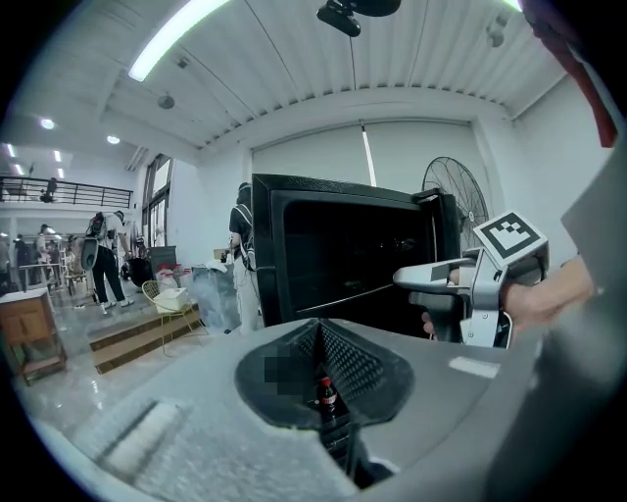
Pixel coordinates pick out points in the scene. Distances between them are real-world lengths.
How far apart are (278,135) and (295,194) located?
2.345 metres

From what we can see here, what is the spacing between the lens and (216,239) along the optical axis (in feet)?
6.666

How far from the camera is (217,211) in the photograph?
200.3 cm

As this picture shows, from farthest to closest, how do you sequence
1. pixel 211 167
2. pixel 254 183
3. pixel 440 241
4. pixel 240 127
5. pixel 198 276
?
pixel 211 167 → pixel 240 127 → pixel 198 276 → pixel 440 241 → pixel 254 183

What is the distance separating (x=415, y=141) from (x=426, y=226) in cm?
206.9

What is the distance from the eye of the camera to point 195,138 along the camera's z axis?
1705 mm

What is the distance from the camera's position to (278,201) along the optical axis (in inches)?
6.48

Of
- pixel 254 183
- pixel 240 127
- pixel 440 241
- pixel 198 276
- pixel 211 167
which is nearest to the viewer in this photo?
pixel 254 183

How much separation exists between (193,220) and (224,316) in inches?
70.62

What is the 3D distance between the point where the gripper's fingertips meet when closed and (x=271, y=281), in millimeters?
78

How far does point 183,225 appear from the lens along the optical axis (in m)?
2.220

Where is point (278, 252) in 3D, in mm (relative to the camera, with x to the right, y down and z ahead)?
(-42, 7, 164)

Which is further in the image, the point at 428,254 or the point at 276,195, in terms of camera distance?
the point at 428,254

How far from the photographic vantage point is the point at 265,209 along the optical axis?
0.523ft

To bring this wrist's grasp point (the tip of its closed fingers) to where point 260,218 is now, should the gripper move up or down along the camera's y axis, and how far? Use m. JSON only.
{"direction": "up", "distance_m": 0.085}

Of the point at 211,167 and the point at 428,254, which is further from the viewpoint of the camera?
the point at 211,167

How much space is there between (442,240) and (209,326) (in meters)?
2.356

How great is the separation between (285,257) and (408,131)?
2381 millimetres

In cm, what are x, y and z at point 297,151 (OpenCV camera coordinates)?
(-25.7, -133.4, 185.6)

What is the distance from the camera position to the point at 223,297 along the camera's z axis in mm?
1499

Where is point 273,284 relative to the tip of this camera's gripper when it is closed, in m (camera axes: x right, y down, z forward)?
(-0.055, -0.010, 0.051)

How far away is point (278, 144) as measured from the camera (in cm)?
191.2

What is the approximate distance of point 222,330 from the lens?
59.13 inches

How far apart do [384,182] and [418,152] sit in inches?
26.11

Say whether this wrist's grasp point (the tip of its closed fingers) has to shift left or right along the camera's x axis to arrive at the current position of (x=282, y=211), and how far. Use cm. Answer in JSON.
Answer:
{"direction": "left", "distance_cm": 4.6}

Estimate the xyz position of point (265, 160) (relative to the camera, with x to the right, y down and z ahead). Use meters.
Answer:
(-0.763, -1.302, 1.981)

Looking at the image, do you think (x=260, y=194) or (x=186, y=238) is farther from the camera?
(x=186, y=238)
